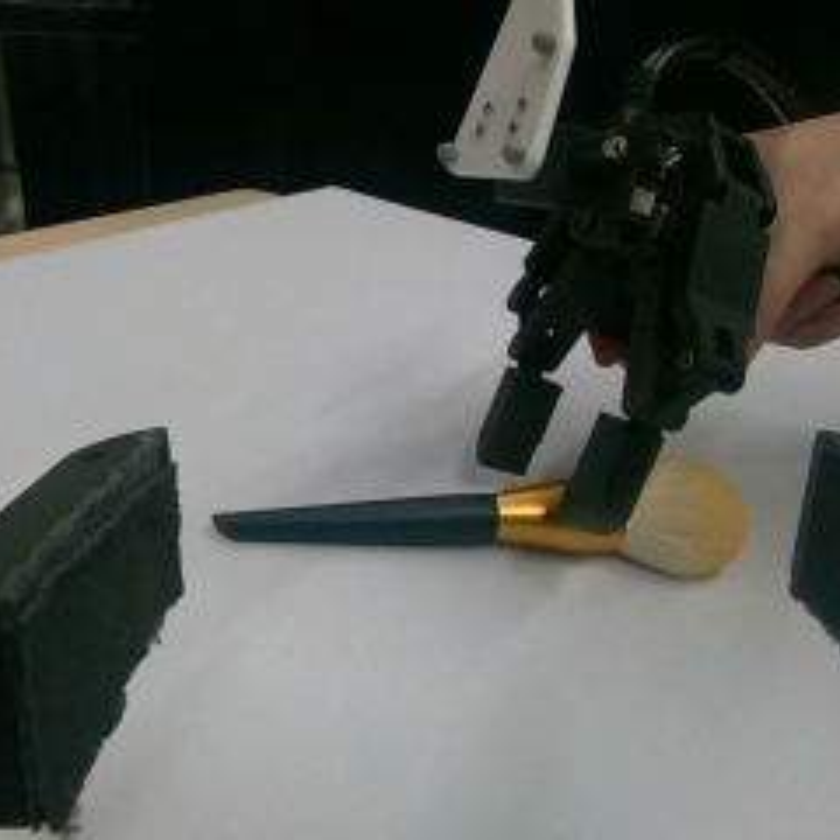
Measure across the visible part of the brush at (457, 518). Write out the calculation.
Actual size ≈ 18.7 cm
Edges: (215, 518), (747, 518)
Size in the image = 747 - 215 = 532 px
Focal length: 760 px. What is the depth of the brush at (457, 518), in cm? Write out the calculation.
Depth = focal length · actual size / size in the image = 760 · 18.7 / 532 = 26.7 cm
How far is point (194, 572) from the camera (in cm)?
24.5
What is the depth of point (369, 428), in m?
0.340
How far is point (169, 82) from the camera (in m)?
1.529
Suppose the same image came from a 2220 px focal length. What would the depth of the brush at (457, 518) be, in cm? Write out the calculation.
Depth = focal length · actual size / size in the image = 2220 · 18.7 / 532 = 78.0 cm
